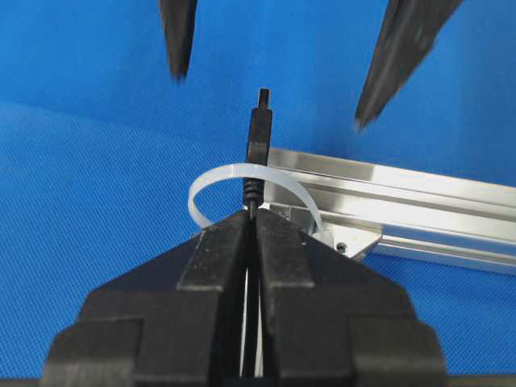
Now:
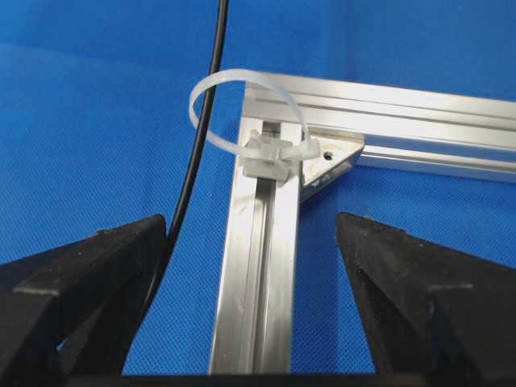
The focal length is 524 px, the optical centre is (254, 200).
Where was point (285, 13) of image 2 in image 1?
[294, 77]
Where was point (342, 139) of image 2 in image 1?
[356, 228]
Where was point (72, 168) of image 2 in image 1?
[54, 245]
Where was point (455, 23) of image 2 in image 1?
[472, 96]
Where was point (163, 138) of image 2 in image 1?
[157, 213]
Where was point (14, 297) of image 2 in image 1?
on the gripper
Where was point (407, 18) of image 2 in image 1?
[422, 87]
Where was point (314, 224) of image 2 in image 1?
hidden
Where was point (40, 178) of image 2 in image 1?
[17, 255]
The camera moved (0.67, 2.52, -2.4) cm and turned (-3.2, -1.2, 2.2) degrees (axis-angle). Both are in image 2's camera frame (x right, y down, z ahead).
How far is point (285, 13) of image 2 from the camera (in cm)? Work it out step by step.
Match in image 1: (294, 77)
Lens distortion: small
With the camera's turn undone = (294, 77) rotated by (3.2, 1.2, -2.2) degrees = (300, 44)
Shift in y = 44 - 13 = 31 px
Pixels from centre = 44 - 200 = -156 px
Depth = (focal length * move down - pixels from centre * move ahead) / shift = (524 * 2.52 - (-156) * (-2.4)) / 31 = (1320.48 - 374.4) / 31 = 946.08 / 31 = 30.5 cm
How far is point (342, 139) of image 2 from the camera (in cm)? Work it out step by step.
Match in image 1: (356, 228)
Lens distortion: small
With the camera's turn undone = (356, 228) rotated by (3.2, 1.2, -2.2) degrees = (368, 195)
Shift in y = 195 - 139 = 56 px
Pixels from centre = 195 - 200 = -5 px
Depth = (focal length * move down - pixels from centre * move ahead) / shift = (524 * 2.52 - (-5) * (-2.4)) / 56 = (1320.48 - 12) / 56 = 1308.48 / 56 = 23.4 cm
